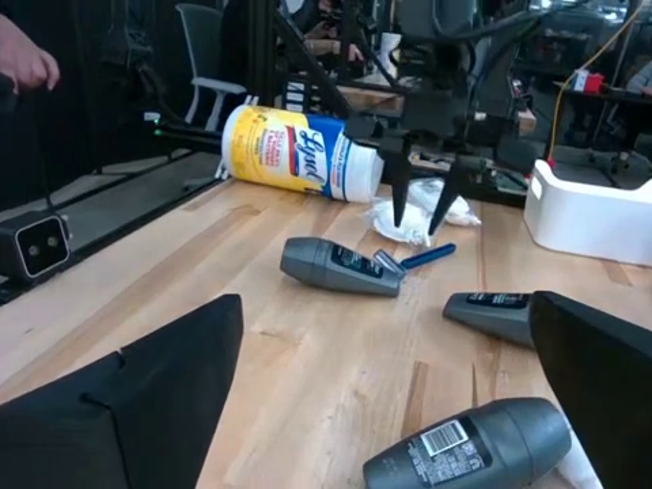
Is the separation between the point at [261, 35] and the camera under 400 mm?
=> No.
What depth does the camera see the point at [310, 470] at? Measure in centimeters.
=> Approx. 24.8 cm.
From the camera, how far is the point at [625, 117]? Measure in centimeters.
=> Approx. 345.2 cm.
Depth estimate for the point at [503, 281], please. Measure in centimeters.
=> Approx. 45.1 cm.
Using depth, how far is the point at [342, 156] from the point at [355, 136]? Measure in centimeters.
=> Approx. 13.3 cm.
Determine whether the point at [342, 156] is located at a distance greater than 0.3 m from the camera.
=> Yes.
